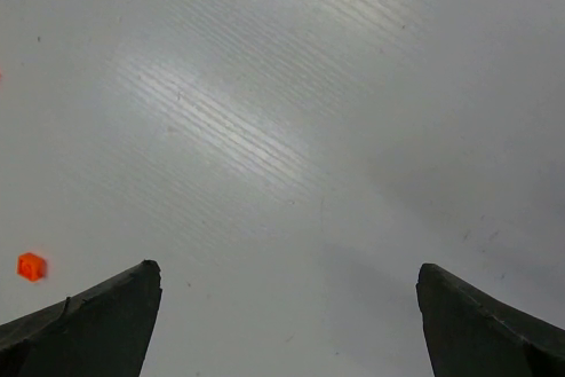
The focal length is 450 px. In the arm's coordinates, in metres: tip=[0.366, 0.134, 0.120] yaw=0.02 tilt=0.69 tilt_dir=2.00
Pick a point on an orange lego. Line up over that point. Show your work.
Orange lego: at (31, 265)
Where the gripper would land: (356, 203)
Offset right in the image ≈ -0.241 m
Offset up in the image ≈ -0.062 m
Image right, in the arm's axes = (cos(yaw), sin(yaw)) = (cos(0.02), sin(0.02)) = (1.000, 0.020)
Image up, in the arm's axes = (-sin(yaw), cos(yaw)) = (-0.020, 1.000)
Move = offset right × image right + offset up × image up = -0.241 × (1.000, 0.020) + (-0.062) × (-0.020, 1.000) = (-0.240, -0.067) m
Target = tip + move = (0.366, 0.134) + (-0.240, -0.067) = (0.126, 0.067) m
Length of the move = √((-0.240)² + (-0.067)²) = 0.249 m
Lined up to begin with (within 0.02 m)? 0.249 ≥ 0.02, so no
